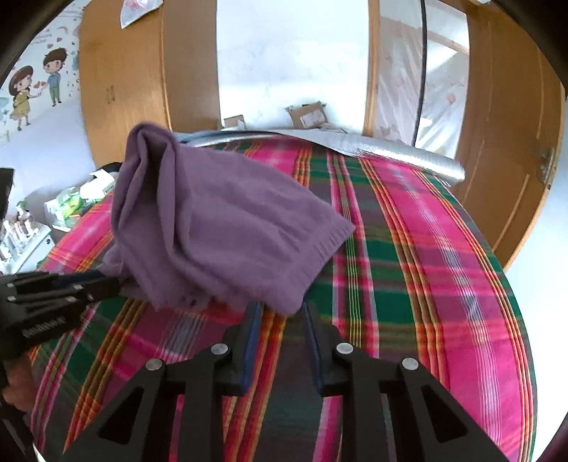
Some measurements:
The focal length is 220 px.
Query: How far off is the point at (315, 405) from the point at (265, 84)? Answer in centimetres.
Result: ~150.4 cm
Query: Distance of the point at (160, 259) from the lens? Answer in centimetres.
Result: Roughly 12.1 cm from the viewpoint.
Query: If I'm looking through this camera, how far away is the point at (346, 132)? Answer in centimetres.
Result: 104.7 cm.
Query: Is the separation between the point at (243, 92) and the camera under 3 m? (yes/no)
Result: Yes.
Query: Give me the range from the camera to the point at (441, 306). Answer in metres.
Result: It's about 0.167 m away.
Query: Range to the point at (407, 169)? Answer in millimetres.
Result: Estimated at 443 mm.
